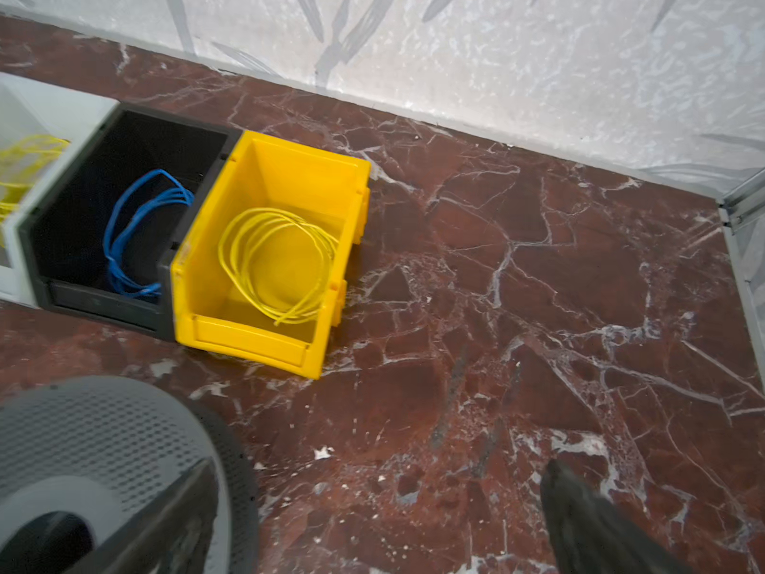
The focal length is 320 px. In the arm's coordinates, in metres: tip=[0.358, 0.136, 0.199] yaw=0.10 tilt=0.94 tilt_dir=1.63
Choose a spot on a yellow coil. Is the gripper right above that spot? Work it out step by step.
Yellow coil: pixel (257, 224)
Spot straight below the gripper: (357, 469)
Error right in the picture ≈ -0.098 m
Error up in the picture ≈ 0.194 m
Picture right, in the arm's axes = (cos(yaw), sin(yaw)) = (cos(0.10), sin(0.10)) = (0.995, 0.100)
Picture up, in the arm's axes = (-sin(yaw), cos(yaw)) = (-0.100, 0.995)
Move = error right · picture right + error up · picture up = -0.098 · (0.995, 0.100) + 0.194 · (-0.100, 0.995) = (-0.117, 0.183) m
New position = tip + move = (0.358, 0.136) + (-0.117, 0.183) = (0.241, 0.319) m
Length of the move = √((-0.117)² + 0.183²) = 0.217 m
Lined up (within 0.02 m)? 0.217 ≥ 0.02, so no
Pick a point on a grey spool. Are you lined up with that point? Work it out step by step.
Grey spool: pixel (88, 443)
Spot straight below the gripper: (357, 469)
Error right in the picture ≈ -0.167 m
Error up in the picture ≈ 0.015 m
Picture right, in the arm's axes = (cos(yaw), sin(yaw)) = (cos(0.10), sin(0.10)) = (0.995, 0.100)
Picture up, in the arm's axes = (-sin(yaw), cos(yaw)) = (-0.100, 0.995)
Move = error right · picture right + error up · picture up = -0.167 · (0.995, 0.100) + 0.015 · (-0.100, 0.995) = (-0.168, -0.002) m
New position = tip + move = (0.358, 0.136) + (-0.168, -0.002) = (0.190, 0.134) m
Length of the move = √((-0.168)² + (-0.002)²) = 0.168 m
Lined up (within 0.02 m)? 0.168 ≥ 0.02, so no
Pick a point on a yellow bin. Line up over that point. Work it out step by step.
Yellow bin: pixel (279, 174)
Spot straight below the gripper: (357, 469)
Error right in the picture ≈ -0.080 m
Error up in the picture ≈ 0.235 m
Picture right, in the arm's axes = (cos(yaw), sin(yaw)) = (cos(0.10), sin(0.10)) = (0.995, 0.100)
Picture up, in the arm's axes = (-sin(yaw), cos(yaw)) = (-0.100, 0.995)
Move = error right · picture right + error up · picture up = -0.080 · (0.995, 0.100) + 0.235 · (-0.100, 0.995) = (-0.103, 0.226) m
New position = tip + move = (0.358, 0.136) + (-0.103, 0.226) = (0.255, 0.362) m
Length of the move = √((-0.103)² + 0.226²) = 0.248 m
Already lined up (within 0.02 m)? 0.248 ≥ 0.02, so no
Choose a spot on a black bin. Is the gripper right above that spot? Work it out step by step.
Black bin: pixel (146, 140)
Spot straight below the gripper: (357, 469)
Error right in the picture ≈ -0.211 m
Error up in the picture ≈ 0.268 m
Picture right, in the arm's axes = (cos(yaw), sin(yaw)) = (cos(0.10), sin(0.10)) = (0.995, 0.100)
Picture up, in the arm's axes = (-sin(yaw), cos(yaw)) = (-0.100, 0.995)
Move = error right · picture right + error up · picture up = -0.211 · (0.995, 0.100) + 0.268 · (-0.100, 0.995) = (-0.237, 0.246) m
New position = tip + move = (0.358, 0.136) + (-0.237, 0.246) = (0.121, 0.382) m
Length of the move = √((-0.237)² + 0.246²) = 0.342 m
Lined up (within 0.02 m)? 0.342 ≥ 0.02, so no
